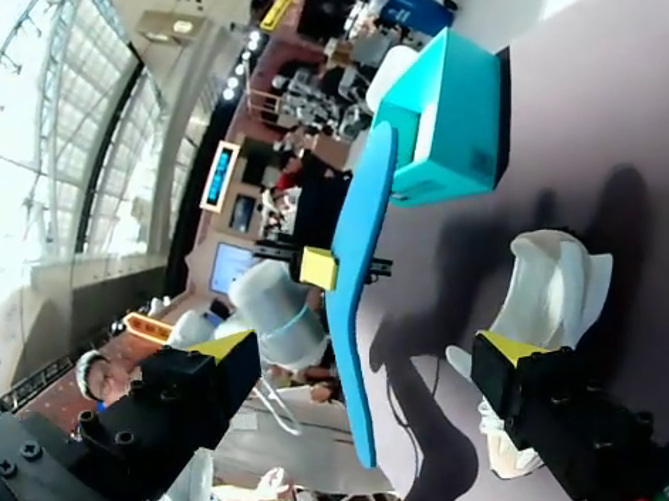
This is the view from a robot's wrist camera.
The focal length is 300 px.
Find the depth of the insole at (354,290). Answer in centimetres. 16.6 cm
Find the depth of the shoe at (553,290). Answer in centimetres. 26.8 cm
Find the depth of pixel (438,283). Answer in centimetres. 56.5 cm
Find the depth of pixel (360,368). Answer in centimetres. 17.9 cm
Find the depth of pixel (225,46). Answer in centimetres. 531.7 cm
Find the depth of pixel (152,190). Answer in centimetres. 597.5 cm
